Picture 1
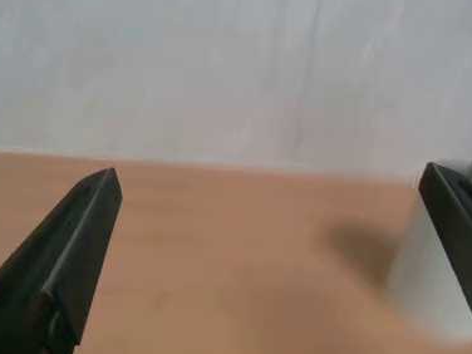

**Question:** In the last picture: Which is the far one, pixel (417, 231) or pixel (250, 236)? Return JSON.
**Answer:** {"answer": "pixel (250, 236)"}

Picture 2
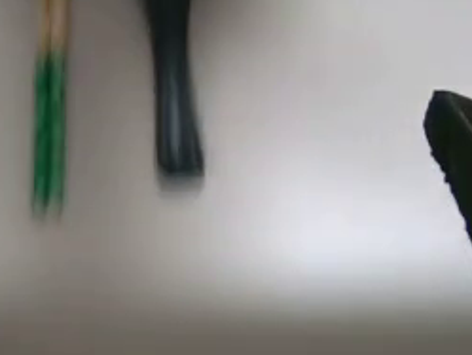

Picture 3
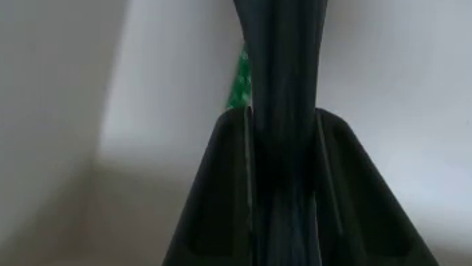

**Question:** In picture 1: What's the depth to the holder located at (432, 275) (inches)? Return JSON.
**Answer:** {"answer_in": 20.8}

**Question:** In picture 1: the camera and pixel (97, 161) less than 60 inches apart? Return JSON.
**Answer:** {"answer": true}

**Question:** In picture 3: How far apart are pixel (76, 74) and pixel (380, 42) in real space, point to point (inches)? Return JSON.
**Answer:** {"answer_in": 7.8}

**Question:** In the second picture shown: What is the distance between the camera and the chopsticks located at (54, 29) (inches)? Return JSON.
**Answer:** {"answer_in": 10.9}

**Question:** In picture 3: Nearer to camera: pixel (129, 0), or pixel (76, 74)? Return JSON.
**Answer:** {"answer": "pixel (76, 74)"}

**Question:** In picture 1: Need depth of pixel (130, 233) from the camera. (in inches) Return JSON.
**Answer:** {"answer_in": 26.7}

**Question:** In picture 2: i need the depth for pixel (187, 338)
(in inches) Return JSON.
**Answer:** {"answer_in": 12.2}

